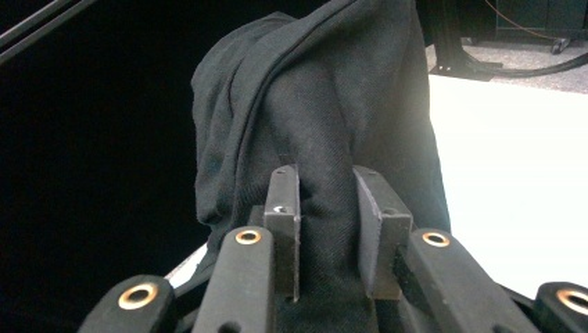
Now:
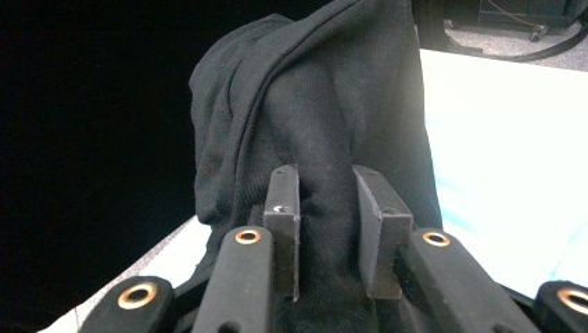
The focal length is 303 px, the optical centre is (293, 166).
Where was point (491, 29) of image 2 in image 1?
[510, 44]
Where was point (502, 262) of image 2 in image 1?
[478, 246]
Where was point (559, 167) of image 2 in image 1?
[530, 170]
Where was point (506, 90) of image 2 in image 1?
[492, 107]
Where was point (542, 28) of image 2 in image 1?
[563, 41]
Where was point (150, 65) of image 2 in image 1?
[189, 91]
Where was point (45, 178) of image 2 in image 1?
[99, 189]
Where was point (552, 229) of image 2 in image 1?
[519, 219]
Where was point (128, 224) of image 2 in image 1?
[166, 232]
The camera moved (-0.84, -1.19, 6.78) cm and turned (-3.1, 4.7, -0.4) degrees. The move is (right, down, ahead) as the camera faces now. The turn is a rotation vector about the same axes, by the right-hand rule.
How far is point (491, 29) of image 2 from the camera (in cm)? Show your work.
Same point in image 1: (510, 44)
Lens distortion: small
Corrected for the turn = (510, 44) rotated by (3.1, -4.7, 0.4) degrees = (480, 33)
Disparity in x = 480 − 491 = -11 px
Pixels from centre = 480 − 293 = 187 px
Depth = (focal length × move right − pixels from centre × move ahead) / disparity = (303 × (-0.84) − 187 × 6.78) / (-11) = (-254.52 − 1267.86) / (-11) = -1522.38 / (-11) = 138.4 cm
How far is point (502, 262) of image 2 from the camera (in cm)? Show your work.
Same point in image 1: (478, 246)
Lens distortion: small
Corrected for the turn = (478, 246) rotated by (3.1, -4.7, 0.4) degrees = (443, 227)
Disparity in x = 443 − 502 = -59 px
Pixels from centre = 443 − 293 = 150 px
Depth = (focal length × move right − pixels from centre × move ahead) / disparity = (303 × (-0.84) − 150 × 6.78) / (-59) = (-254.52 − 1017) / (-59) = -1271.52 / (-59) = 21.6 cm
